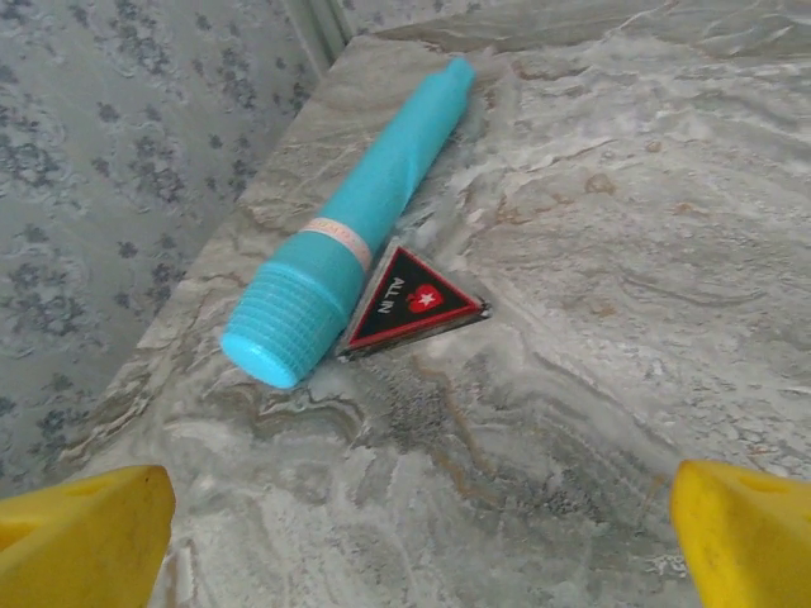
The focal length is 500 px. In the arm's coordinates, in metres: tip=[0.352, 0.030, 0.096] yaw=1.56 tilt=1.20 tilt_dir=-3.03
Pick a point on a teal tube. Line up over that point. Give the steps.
Teal tube: pixel (359, 222)
Where the gripper would land: (494, 588)
Offset right in the image ~ -0.042 m
Offset up in the image ~ 0.146 m
Image right, in the arm's axes = (cos(yaw), sin(yaw)) = (cos(1.56), sin(1.56)) = (0.011, 1.000)
Image up, in the arm's axes = (-sin(yaw), cos(yaw)) = (-1.000, 0.011)
Move = offset right * image right + offset up * image up = -0.042 * (0.011, 1.000) + 0.146 * (-1.000, 0.011) = (-0.146, -0.040) m
New position = tip + move = (0.352, 0.030) + (-0.146, -0.040) = (0.206, -0.010) m
Length of the move = sqrt((-0.146)**2 + (-0.040)**2) = 0.151 m
Already lined up (within 0.02 m)? 0.151 >= 0.02, so no
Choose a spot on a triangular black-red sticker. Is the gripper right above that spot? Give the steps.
Triangular black-red sticker: pixel (408, 300)
Where the gripper would land: (494, 588)
Offset right in the image ~ -0.025 m
Offset up in the image ~ 0.114 m
Image right, in the arm's axes = (cos(yaw), sin(yaw)) = (cos(1.56), sin(1.56)) = (0.011, 1.000)
Image up, in the arm's axes = (-sin(yaw), cos(yaw)) = (-1.000, 0.011)
Move = offset right * image right + offset up * image up = -0.025 * (0.011, 1.000) + 0.114 * (-1.000, 0.011) = (-0.114, -0.024) m
New position = tip + move = (0.352, 0.030) + (-0.114, -0.024) = (0.238, 0.006) m
Length of the move = sqrt((-0.114)**2 + (-0.024)**2) = 0.116 m
Lined up (within 0.02 m)? 0.116 >= 0.02, so no
